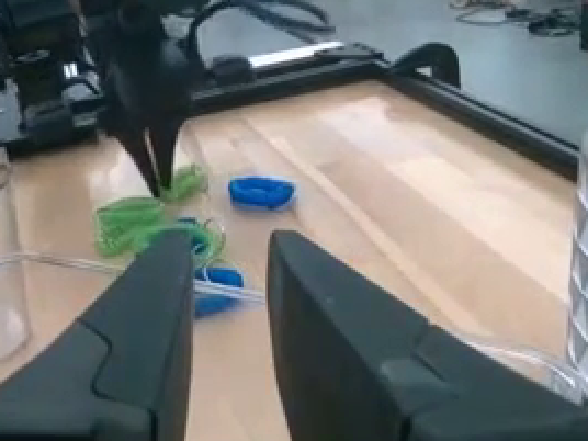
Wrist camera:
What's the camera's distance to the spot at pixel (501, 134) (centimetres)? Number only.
65.7
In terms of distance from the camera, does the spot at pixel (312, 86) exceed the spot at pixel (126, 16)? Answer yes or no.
Yes.
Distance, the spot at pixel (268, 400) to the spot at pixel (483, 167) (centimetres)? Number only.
31.8
